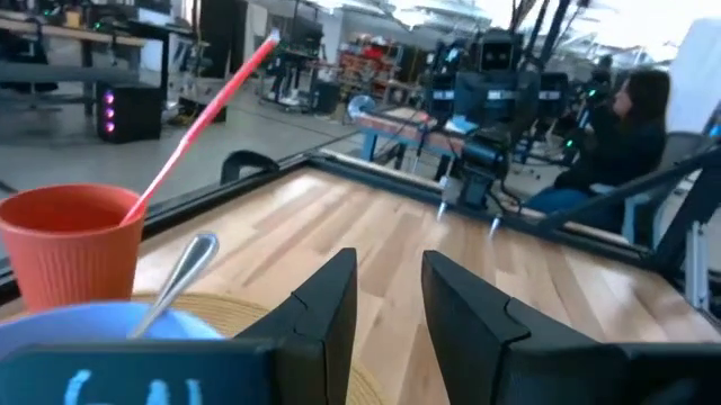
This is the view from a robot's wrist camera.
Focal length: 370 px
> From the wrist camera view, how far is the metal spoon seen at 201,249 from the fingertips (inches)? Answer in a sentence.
The metal spoon seen at 201,249 is located 7.2 in from the end effector's fingertips.
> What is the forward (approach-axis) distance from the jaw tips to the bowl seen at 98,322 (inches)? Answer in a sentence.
The forward offset of the bowl seen at 98,322 from the gripper's fingertips along the approach axis is 3.0 in.
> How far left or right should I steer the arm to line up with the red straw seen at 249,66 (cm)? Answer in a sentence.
I need to move sideways to line up with the red straw seen at 249,66, and the move is 9.3 cm to the left.
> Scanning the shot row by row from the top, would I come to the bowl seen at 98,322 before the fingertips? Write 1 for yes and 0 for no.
0.
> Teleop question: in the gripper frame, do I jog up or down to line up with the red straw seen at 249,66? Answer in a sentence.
For pointing at the red straw seen at 249,66, the required vertical shift in gripper coordinates is up.
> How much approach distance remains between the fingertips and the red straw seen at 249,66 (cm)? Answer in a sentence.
Ignoring sideways offset, the red straw seen at 249,66 is ahead of the fingertips along the gripper's pointing direction by 18.3 cm.
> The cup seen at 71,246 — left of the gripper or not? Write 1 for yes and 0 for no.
1
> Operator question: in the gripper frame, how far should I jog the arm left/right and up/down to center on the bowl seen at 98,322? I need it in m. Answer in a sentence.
The sideways and vertical offset from the gripper's axis to the bowl seen at 98,322 is 0.163 m to the left and 0.078 m down.
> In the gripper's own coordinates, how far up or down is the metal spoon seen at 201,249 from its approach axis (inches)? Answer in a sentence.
In gripper coordinates, the vertical correction needed to align with the metal spoon seen at 201,249 is 2.2 in down.
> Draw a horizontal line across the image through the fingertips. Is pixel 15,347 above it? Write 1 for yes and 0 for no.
0.
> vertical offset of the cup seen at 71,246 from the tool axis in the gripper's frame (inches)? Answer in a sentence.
The up/down move of the end effector in its own frame that lines it up with the cup seen at 71,246 is 1.6 in down.
